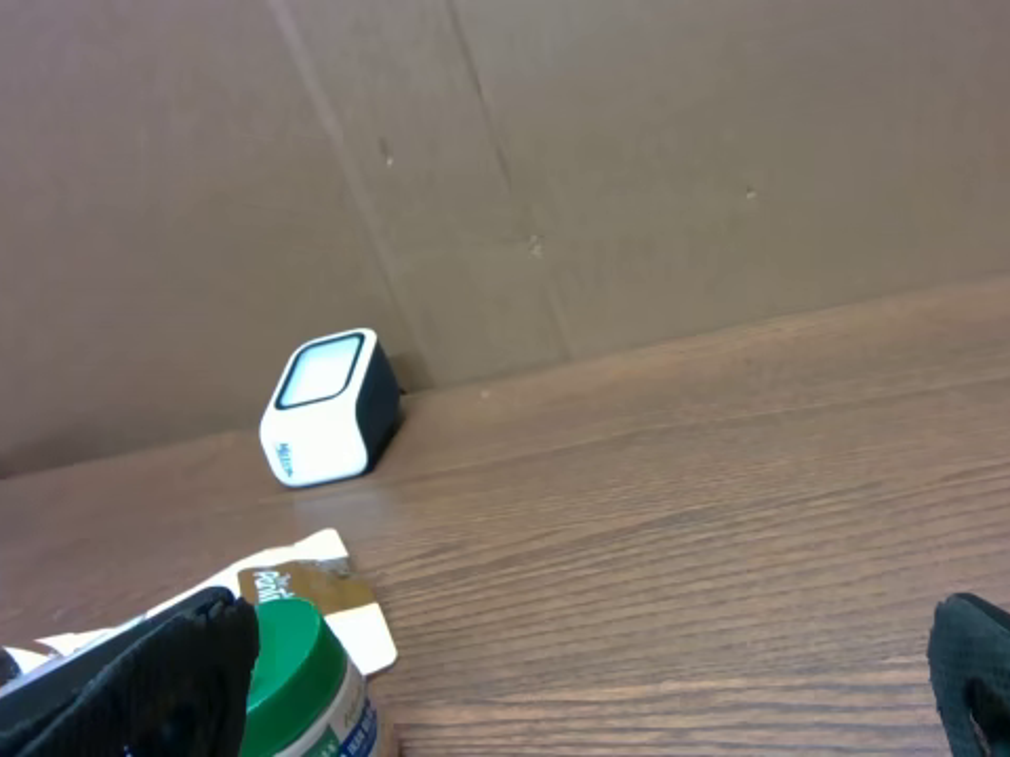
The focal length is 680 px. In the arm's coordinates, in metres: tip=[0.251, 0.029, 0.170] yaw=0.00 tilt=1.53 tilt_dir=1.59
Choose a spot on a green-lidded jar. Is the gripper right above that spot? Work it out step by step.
Green-lidded jar: at (310, 711)
Spot straight below the gripper: below the picture
Offset right in the picture ≈ -0.149 m
Offset up in the picture ≈ 0.099 m
Picture right, in the arm's axes = (cos(yaw), sin(yaw)) = (cos(0.00), sin(0.00)) = (1.000, 0.000)
Picture up, in the arm's axes = (-sin(yaw), cos(yaw)) = (0.000, 1.000)
Move = offset right · picture right + offset up · picture up = -0.149 · (1.000, 0.000) + 0.099 · (0.000, 1.000) = (-0.149, 0.099) m
New position = tip + move = (0.251, 0.029) + (-0.149, 0.099) = (0.102, 0.128) m
Distance to move = √((-0.149)² + 0.099²) = 0.179 m
Lined up (within 0.02 m)? 0.179 ≥ 0.02, so no
